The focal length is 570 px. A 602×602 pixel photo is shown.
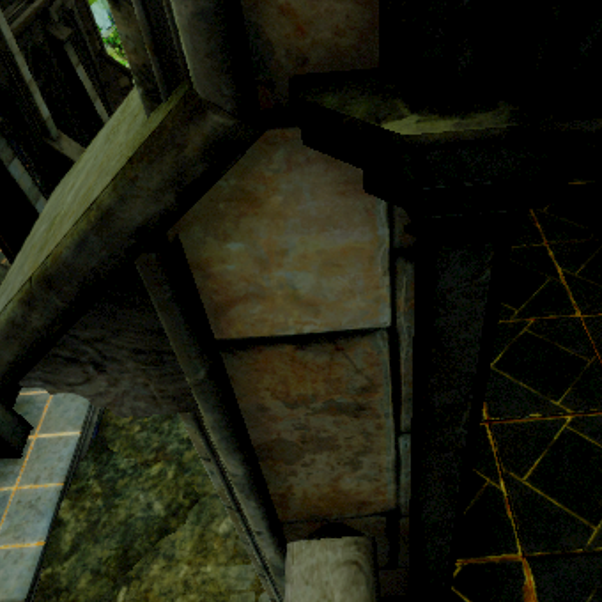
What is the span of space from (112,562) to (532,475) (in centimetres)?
909

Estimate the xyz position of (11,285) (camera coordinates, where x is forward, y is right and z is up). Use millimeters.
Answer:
(1676, -801, 47)

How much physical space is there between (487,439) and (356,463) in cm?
215

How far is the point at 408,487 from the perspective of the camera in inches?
95.7

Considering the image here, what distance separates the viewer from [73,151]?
51.6ft

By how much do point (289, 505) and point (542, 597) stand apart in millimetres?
1881

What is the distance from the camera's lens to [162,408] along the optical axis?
193 centimetres

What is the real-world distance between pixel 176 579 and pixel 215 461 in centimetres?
922

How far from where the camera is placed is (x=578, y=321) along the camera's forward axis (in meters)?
4.66

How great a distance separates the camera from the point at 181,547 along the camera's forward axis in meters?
10.8

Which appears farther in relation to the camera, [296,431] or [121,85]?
[121,85]

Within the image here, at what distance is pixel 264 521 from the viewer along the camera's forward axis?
2477mm

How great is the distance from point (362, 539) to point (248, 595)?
28.5ft

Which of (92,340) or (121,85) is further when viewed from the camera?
(121,85)

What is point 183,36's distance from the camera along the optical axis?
40.3 inches

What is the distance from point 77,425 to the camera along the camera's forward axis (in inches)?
496

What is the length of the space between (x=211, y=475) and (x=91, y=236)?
1544 mm

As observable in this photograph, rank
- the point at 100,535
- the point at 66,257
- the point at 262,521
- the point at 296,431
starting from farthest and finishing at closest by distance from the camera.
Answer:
the point at 100,535, the point at 262,521, the point at 296,431, the point at 66,257

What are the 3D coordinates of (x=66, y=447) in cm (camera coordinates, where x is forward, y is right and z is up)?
(1227, -471, -295)

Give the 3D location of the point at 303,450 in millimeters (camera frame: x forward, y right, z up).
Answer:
(2199, 21, -565)

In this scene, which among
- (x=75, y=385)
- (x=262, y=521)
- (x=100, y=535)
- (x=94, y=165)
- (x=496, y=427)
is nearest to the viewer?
(x=94, y=165)

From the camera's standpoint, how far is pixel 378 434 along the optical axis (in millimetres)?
2119

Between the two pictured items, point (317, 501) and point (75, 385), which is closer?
point (75, 385)
